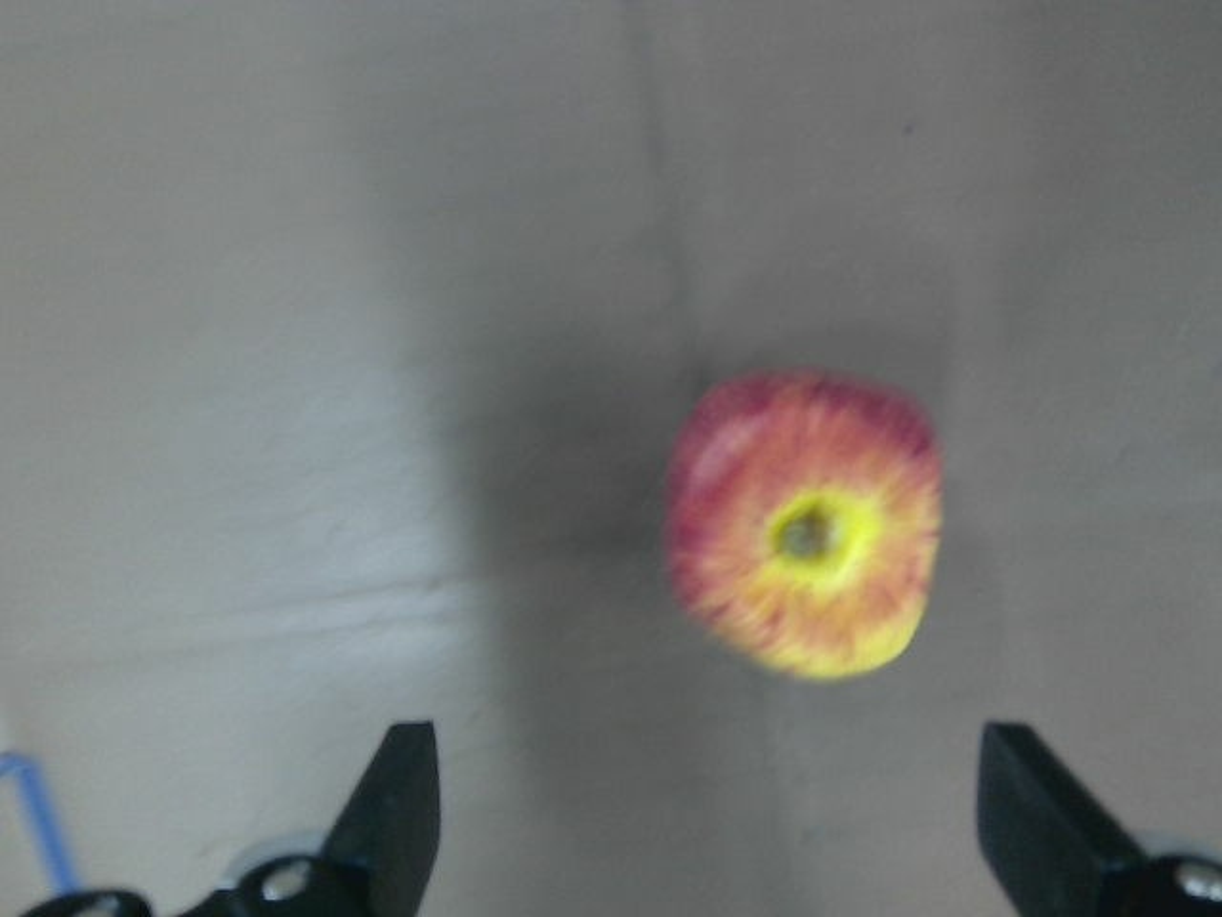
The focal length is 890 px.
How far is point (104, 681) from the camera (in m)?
0.272
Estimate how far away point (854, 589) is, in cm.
18.5
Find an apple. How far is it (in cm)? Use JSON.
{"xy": [804, 478], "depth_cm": 17.9}
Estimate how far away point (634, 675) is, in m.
0.259
